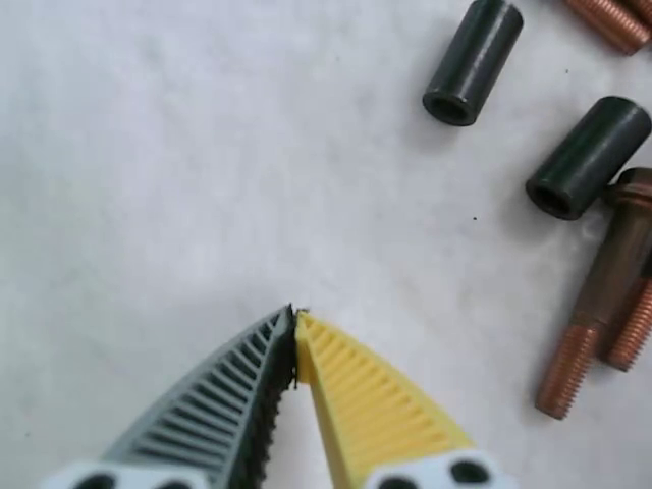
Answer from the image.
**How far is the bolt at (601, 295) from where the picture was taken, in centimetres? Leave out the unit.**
13.4

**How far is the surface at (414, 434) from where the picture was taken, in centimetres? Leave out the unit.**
8.9

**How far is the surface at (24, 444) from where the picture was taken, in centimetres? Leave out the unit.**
14.7

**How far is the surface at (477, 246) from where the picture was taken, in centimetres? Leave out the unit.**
14.5

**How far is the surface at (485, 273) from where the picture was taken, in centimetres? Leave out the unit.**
14.3

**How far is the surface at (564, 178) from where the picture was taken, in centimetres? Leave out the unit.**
13.2

